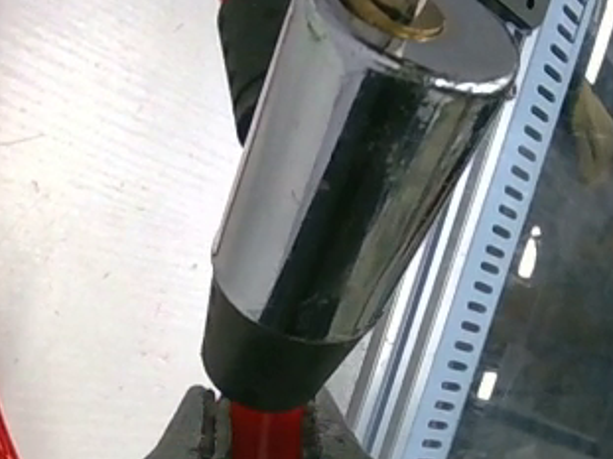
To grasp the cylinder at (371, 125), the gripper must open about 23 mm.
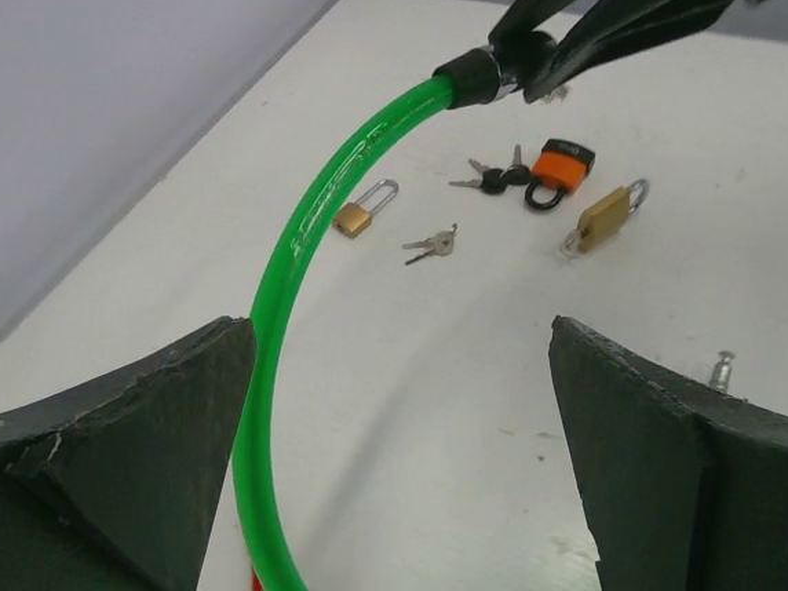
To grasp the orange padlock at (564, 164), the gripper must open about 43 mm.
